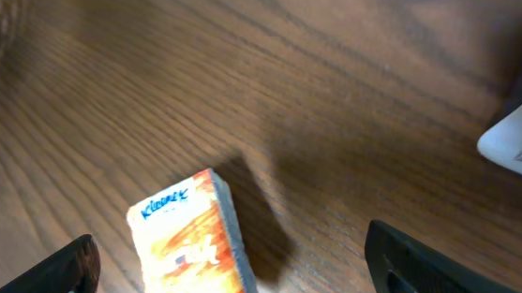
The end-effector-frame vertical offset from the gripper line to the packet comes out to 37 mm down.
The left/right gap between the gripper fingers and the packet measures 11 mm to the left.
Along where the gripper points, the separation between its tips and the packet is 27 mm.
